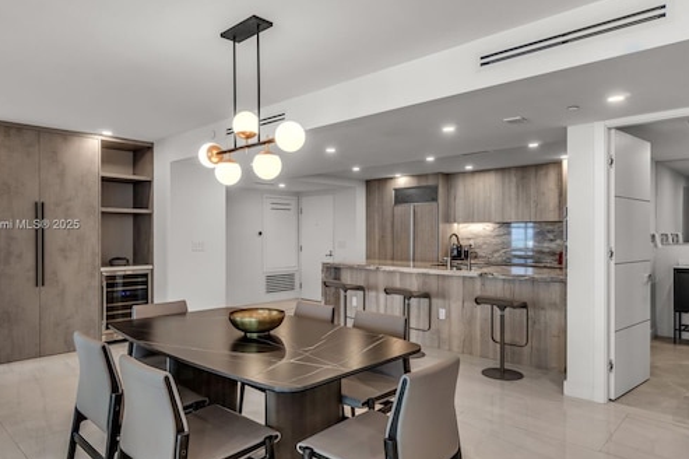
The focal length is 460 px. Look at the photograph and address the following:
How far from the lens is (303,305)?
3608 mm

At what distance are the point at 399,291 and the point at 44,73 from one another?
12.9 ft

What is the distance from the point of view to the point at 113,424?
7.24 ft

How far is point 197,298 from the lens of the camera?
18.9ft

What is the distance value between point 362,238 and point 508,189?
277cm

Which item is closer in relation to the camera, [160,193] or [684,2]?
[684,2]

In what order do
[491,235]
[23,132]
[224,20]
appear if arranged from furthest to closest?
1. [491,235]
2. [23,132]
3. [224,20]

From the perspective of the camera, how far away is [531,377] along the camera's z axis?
172 inches

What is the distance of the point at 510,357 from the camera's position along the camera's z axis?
4.89m

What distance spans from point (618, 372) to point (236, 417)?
3.21 meters

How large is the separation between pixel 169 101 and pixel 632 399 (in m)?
4.64

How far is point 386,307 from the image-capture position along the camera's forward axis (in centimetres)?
605

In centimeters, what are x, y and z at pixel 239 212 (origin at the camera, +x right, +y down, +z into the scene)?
(-189, -32, 839)

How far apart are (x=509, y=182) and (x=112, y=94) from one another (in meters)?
5.30

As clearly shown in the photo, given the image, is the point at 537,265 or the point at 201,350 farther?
the point at 537,265

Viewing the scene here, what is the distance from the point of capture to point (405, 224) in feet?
25.9

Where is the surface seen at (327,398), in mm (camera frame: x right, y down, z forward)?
(-86, 863, 2384)

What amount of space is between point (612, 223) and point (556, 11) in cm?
200

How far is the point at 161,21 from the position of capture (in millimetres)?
2585

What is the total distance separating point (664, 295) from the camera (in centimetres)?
598

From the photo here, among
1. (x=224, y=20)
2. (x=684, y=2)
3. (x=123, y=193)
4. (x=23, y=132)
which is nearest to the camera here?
(x=684, y=2)

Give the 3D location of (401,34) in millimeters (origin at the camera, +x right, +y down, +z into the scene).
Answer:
(338, -1151, 2722)

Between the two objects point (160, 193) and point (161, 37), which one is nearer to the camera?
point (161, 37)
